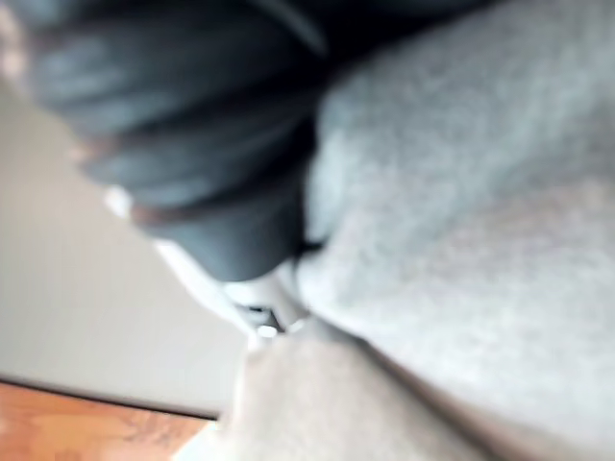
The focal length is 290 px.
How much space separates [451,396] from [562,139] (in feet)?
0.205

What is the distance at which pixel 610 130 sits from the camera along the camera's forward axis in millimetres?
51

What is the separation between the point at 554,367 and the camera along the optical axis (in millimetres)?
60

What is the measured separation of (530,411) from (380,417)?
1.37 inches

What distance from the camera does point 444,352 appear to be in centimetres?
6.9

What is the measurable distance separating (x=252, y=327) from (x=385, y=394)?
4.4 cm

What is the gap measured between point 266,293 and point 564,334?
6.9 cm

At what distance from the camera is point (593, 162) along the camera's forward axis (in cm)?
5.3

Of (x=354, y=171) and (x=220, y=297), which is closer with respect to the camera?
(x=354, y=171)

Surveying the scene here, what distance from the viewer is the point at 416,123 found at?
0.061 meters

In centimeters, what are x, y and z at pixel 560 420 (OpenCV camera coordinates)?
(6.0, 4.1, 6.5)

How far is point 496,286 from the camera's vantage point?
62mm

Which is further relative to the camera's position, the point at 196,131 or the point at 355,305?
the point at 355,305

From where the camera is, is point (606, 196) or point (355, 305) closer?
point (606, 196)

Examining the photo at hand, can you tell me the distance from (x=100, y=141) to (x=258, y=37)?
0.035 meters

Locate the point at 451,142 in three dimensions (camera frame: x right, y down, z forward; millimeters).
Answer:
(32, -21, 60)

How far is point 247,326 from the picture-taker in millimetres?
94

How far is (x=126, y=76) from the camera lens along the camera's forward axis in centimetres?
4.8

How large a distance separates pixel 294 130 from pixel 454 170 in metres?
0.035

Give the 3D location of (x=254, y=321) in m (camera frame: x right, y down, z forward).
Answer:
(-0.014, 0.025, 0.092)

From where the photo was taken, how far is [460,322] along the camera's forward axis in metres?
0.066
